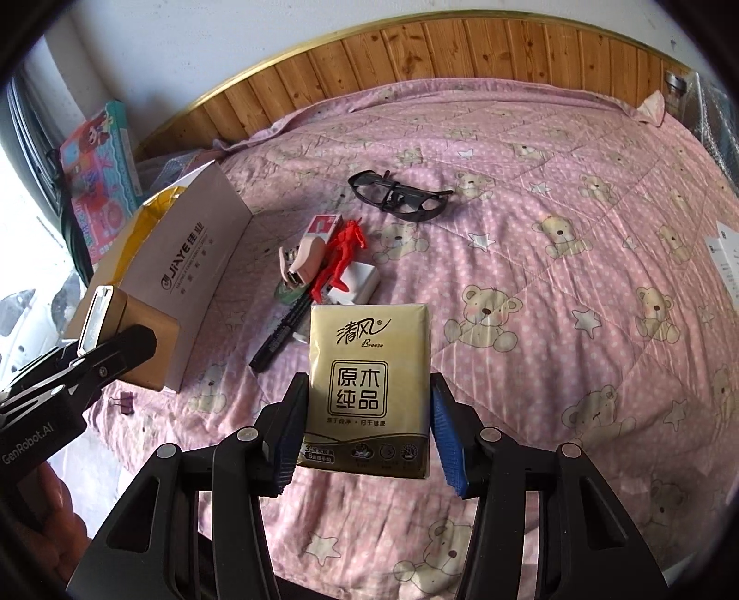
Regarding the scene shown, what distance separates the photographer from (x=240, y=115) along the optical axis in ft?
2.045

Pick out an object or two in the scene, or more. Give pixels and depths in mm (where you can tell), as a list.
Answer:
- binder clip (125, 400)
- black marker (282, 335): 259 mm
- gold tissue pack (367, 390): 107 mm

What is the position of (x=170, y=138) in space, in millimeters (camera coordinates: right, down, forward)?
(-674, -579, 680)

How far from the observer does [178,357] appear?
0.277m

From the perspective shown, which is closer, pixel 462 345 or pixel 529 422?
pixel 529 422

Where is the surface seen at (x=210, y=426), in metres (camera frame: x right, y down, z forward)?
(-0.152, 0.117, 0.230)

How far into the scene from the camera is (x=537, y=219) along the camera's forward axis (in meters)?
0.255

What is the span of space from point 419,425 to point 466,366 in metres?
0.115

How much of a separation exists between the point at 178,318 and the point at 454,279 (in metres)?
0.305

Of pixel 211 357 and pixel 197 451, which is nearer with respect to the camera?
pixel 197 451

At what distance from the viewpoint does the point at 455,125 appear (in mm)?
426

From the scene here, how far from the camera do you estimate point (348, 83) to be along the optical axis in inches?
20.94

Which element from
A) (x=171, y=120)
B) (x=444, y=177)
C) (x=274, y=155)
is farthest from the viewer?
(x=171, y=120)

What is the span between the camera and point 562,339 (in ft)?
0.597

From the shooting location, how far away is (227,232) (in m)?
0.373

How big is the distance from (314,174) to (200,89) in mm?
577

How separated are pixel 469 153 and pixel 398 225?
0.181 meters

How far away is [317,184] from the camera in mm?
416
